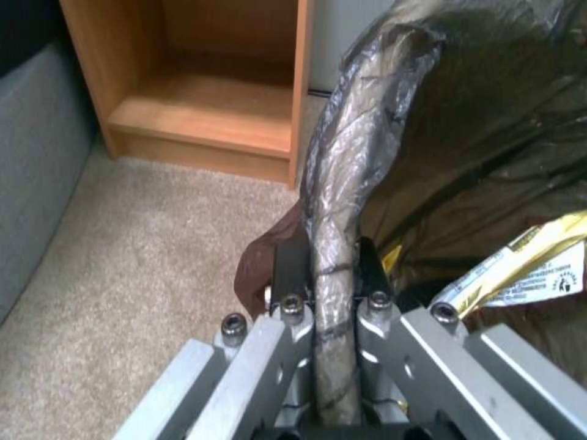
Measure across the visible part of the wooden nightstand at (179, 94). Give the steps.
Physical span ≈ 38.5 cm
Edge pixels: (90, 94), (305, 94)
Apparent span = 305 - 90 = 215 px
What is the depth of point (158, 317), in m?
0.43
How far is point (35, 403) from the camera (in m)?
0.36
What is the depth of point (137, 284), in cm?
45.9
